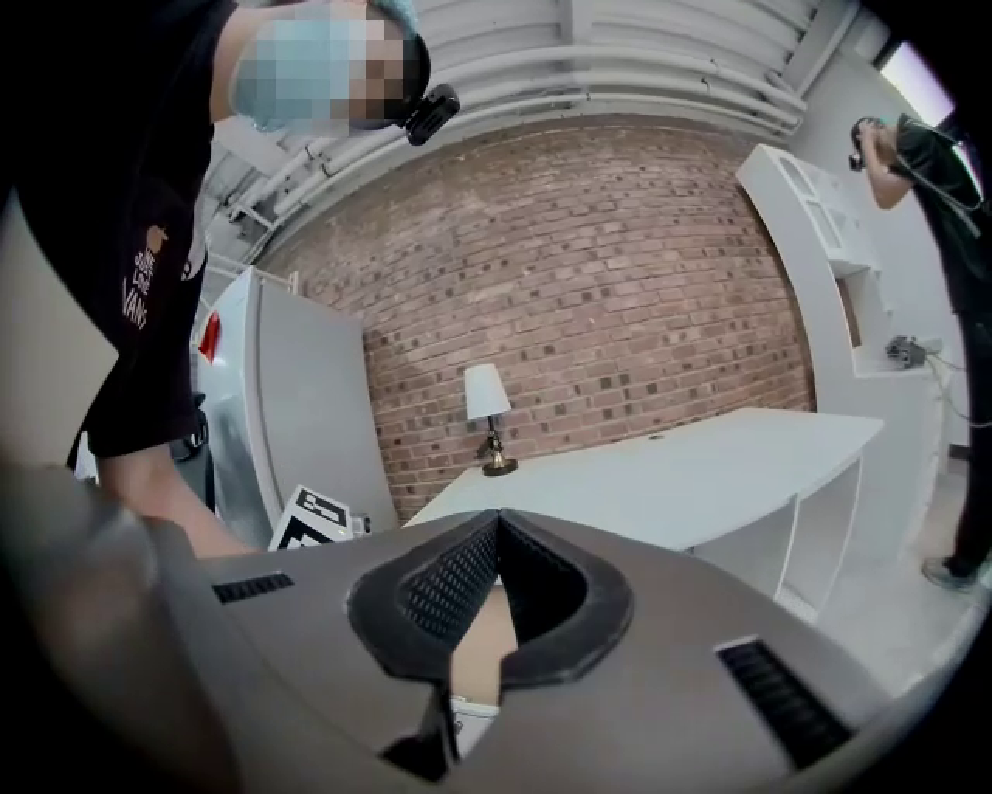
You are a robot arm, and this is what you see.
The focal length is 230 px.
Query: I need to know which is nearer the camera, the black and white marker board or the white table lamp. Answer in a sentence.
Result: Of the black and white marker board and the white table lamp, the one in front from the camera's view is the black and white marker board.
